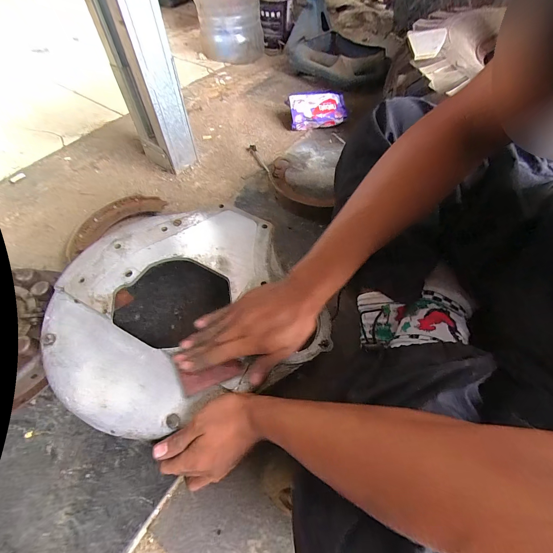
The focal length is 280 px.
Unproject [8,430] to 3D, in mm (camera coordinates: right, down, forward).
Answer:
(-375, 216, 391)

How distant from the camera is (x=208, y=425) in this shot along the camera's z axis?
30.7 cm

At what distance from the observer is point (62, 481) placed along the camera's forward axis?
362 millimetres

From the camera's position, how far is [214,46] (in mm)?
1028

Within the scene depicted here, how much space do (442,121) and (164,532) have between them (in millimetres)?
555

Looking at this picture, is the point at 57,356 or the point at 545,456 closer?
the point at 545,456

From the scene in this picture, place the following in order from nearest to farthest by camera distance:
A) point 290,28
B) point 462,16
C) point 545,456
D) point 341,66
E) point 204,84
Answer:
point 545,456
point 462,16
point 341,66
point 204,84
point 290,28

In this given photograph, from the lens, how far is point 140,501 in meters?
0.351

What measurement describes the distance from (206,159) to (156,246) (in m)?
0.369

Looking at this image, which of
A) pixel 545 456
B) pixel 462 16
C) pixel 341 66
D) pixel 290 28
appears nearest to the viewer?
pixel 545 456

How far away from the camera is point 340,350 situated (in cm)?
49.8

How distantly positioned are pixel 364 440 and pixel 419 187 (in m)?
0.258

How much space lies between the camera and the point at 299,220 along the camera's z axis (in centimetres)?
61.5

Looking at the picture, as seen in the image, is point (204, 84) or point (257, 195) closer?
point (257, 195)

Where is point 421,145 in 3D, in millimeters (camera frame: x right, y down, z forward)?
(148, -134, 287)

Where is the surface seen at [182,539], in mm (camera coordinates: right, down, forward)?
(-112, 312, 333)

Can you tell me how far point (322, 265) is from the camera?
338 millimetres

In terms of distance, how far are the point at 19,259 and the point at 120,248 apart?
288mm

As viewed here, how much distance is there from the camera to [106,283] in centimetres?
41.1

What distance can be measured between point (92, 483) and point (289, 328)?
325 millimetres

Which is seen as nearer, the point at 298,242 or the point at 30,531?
the point at 30,531

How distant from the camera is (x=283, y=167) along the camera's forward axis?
0.675 metres

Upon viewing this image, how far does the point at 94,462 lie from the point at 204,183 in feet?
1.865
